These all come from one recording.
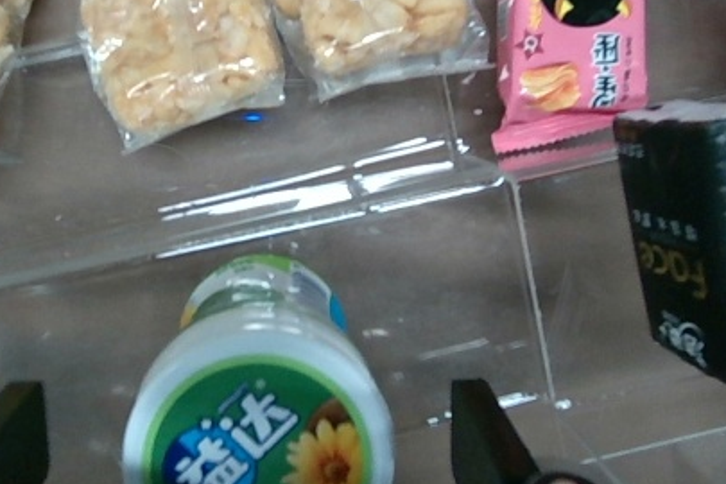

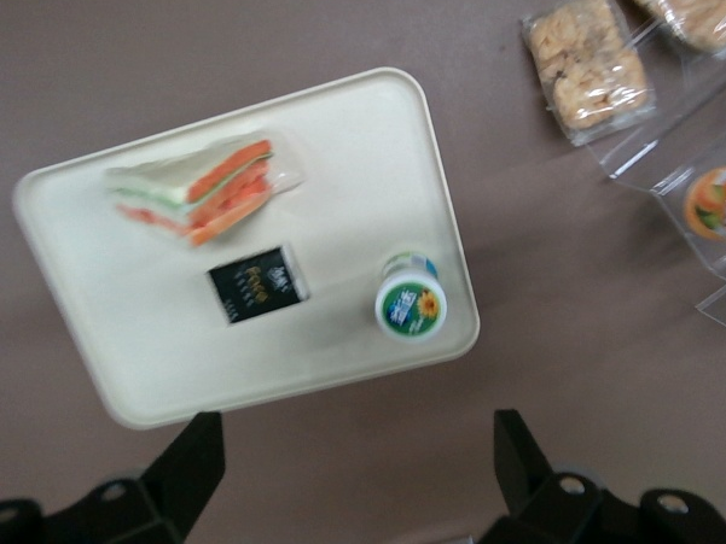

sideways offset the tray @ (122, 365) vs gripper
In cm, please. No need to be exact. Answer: Centering the tool tip on the tray @ (122, 365) calls for a sideways translation of 26 cm to the left.
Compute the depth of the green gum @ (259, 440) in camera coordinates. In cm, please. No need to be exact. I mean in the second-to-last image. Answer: From where the picture was taken, the green gum @ (259, 440) is about 14 cm away.
